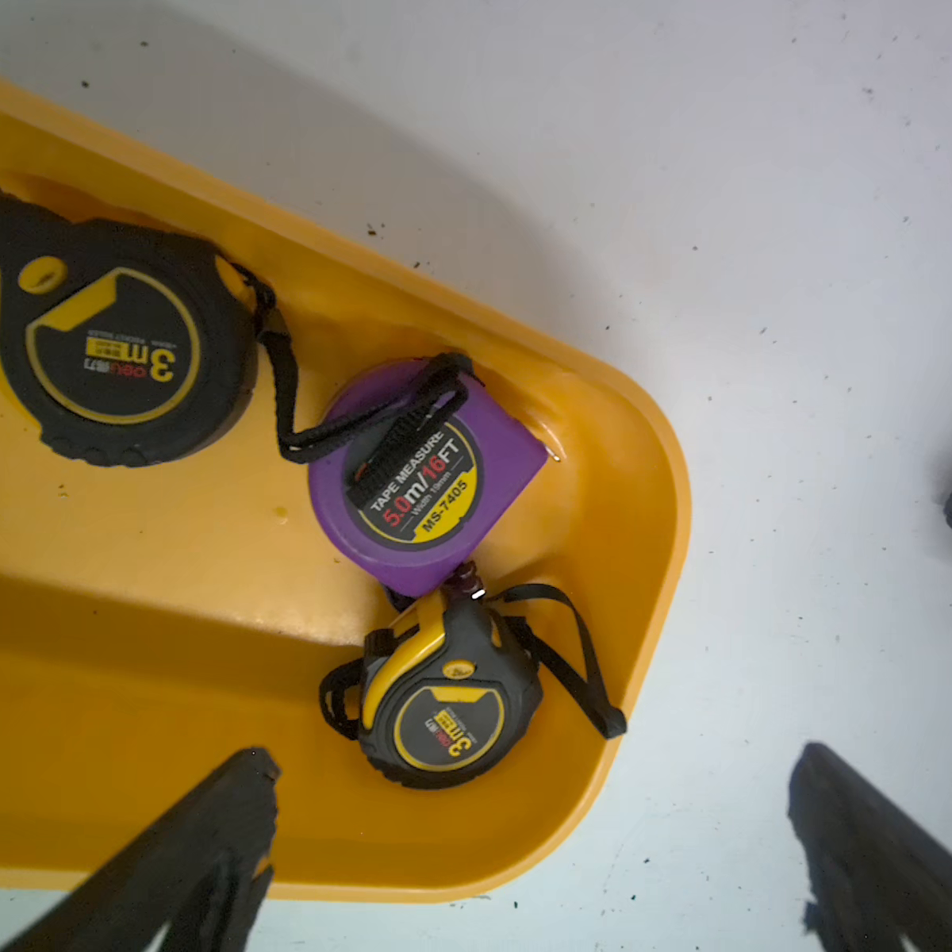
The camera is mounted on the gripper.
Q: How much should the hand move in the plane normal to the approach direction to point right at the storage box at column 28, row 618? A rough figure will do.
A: Left: 17 centimetres, down: 3 centimetres.
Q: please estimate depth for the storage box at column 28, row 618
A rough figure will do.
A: 17 centimetres.
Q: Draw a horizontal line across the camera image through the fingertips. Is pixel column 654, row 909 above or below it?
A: Below.
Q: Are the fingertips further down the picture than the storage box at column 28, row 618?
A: Yes.
